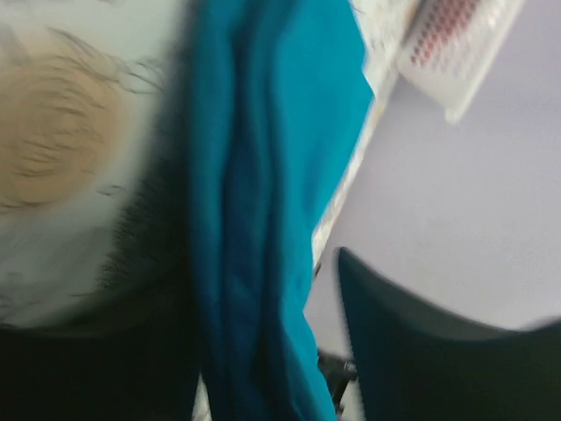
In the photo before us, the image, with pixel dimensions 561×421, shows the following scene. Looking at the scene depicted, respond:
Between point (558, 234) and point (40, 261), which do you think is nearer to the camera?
point (40, 261)

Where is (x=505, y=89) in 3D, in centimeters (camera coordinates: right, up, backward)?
(39.7, 21.3, -64.8)

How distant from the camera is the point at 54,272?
77 mm

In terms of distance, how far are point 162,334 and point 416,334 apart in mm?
55

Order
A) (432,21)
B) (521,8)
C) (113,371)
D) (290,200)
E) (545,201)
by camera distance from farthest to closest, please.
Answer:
(545,201) → (521,8) → (432,21) → (290,200) → (113,371)

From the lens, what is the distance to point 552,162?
65.8 cm

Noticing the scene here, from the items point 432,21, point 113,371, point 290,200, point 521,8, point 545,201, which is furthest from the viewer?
point 545,201

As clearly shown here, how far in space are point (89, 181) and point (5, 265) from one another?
0.021m

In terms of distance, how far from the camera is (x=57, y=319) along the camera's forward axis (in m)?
0.084

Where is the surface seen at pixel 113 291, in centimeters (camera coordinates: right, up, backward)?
(-4.6, -2.2, -10.1)

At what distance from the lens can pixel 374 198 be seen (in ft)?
2.531

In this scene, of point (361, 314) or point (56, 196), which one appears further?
point (361, 314)

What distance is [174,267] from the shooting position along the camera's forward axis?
0.375 ft

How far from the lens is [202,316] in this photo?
0.105 metres

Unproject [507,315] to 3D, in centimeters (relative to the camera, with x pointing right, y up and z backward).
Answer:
(46.9, -21.6, -76.0)

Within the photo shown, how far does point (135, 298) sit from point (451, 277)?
2.617 ft

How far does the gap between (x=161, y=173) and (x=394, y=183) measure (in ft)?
2.315

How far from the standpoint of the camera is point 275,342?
0.347 feet

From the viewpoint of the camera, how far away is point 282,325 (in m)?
0.105

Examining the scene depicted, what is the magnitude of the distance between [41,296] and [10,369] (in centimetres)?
3.9

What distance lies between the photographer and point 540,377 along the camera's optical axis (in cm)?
3.9

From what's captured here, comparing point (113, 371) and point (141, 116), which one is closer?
point (113, 371)

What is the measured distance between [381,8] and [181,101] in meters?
0.233
